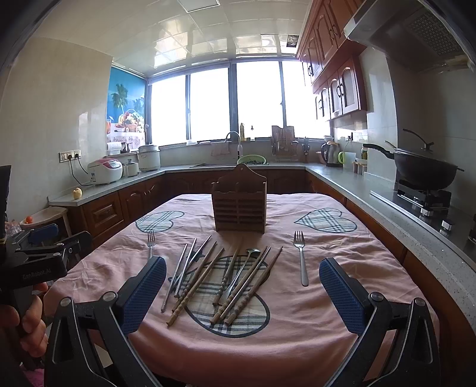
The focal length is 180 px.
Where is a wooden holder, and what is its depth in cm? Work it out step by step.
Position in the image: (238, 194)
Edge pixels: (237, 230), (240, 164)
Apparent span = √((240 - 237)² + (230 - 164)²) = 66 px
Physical span ≈ 19.3 cm
Distance = focal length × physical span / apparent span = 180 × 19.3 / 66 = 52.6 cm
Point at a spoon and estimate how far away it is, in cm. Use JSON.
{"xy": [250, 251], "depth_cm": 39.6}
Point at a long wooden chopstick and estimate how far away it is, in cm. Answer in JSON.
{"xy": [258, 282], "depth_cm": 30.3}
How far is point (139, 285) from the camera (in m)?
0.074
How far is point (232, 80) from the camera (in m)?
2.083
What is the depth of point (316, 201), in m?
0.734
